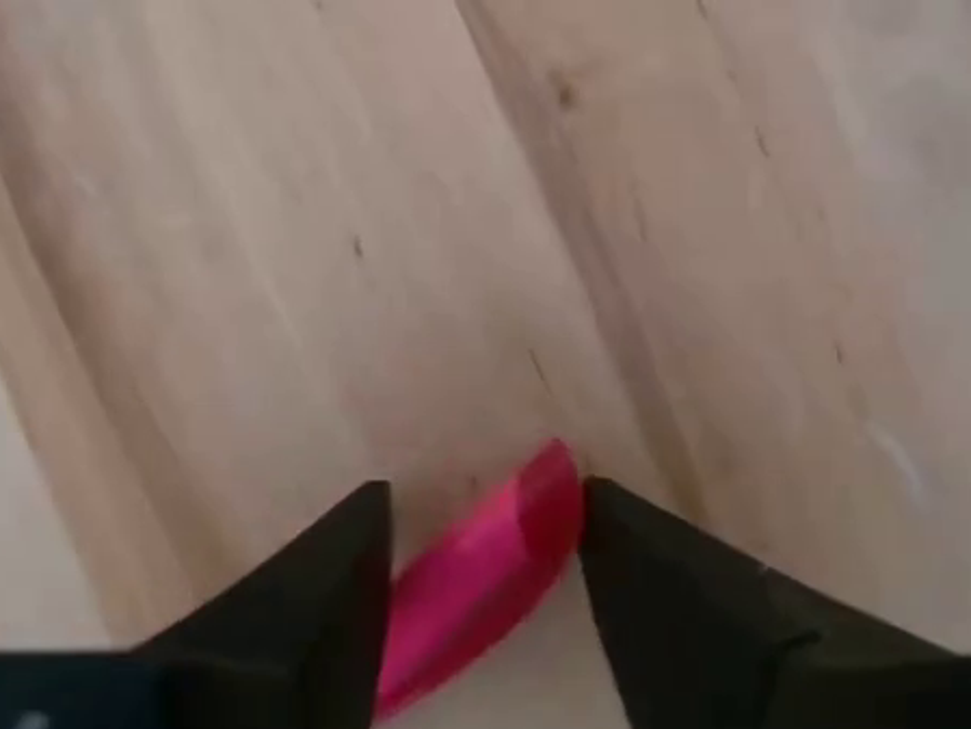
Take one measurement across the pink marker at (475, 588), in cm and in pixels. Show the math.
Physical size ≈ 1.7 cm
Edge pixels: (433, 541), (511, 628)
Apparent size = sqrt((511 - 433)^2 + (628 - 541)^2) = 117 px
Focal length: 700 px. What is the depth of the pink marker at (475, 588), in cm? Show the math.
Depth = focal length * physical size / apparent size = 700 * 1.7 / 117 = 10.2 cm
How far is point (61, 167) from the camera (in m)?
0.106
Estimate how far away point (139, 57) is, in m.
0.104
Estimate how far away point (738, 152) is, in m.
0.100
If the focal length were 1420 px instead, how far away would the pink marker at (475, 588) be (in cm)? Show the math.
Depth = focal length * physical size / apparent size = 1420 * 1.7 / 117 = 20.6 cm
